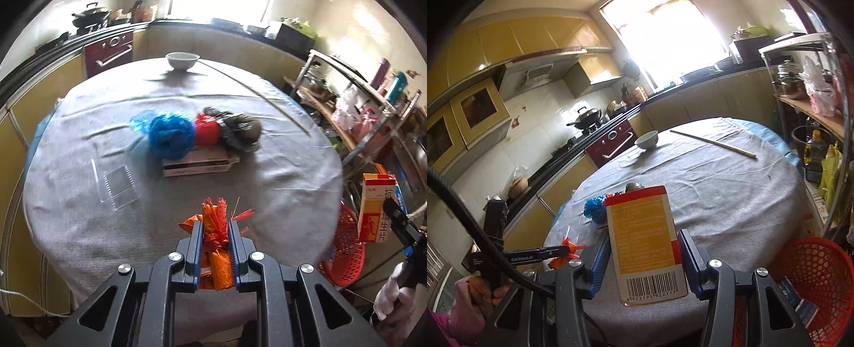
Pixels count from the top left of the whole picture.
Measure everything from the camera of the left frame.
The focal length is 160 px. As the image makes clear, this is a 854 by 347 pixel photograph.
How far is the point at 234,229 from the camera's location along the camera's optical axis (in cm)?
10.7

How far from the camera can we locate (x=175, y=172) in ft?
0.774

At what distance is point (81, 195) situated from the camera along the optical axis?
0.189 m

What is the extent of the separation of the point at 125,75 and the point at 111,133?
317mm

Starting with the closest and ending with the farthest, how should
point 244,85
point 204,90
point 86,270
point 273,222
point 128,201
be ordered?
1. point 86,270
2. point 128,201
3. point 273,222
4. point 204,90
5. point 244,85

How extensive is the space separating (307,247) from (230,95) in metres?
0.426

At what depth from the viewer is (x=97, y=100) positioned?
314mm

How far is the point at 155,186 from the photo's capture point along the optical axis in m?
0.228

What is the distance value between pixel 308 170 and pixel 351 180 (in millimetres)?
527

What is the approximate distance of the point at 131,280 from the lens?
6.1cm

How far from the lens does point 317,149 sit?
38.5cm

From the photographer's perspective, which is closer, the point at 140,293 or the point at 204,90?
the point at 140,293

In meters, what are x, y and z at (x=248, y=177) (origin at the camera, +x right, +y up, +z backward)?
(0.059, 0.010, -0.273)

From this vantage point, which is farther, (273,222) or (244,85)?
(244,85)

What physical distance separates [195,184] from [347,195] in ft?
2.574

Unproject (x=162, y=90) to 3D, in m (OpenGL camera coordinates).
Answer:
(-0.137, 0.252, -0.378)

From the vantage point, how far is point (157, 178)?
235 millimetres
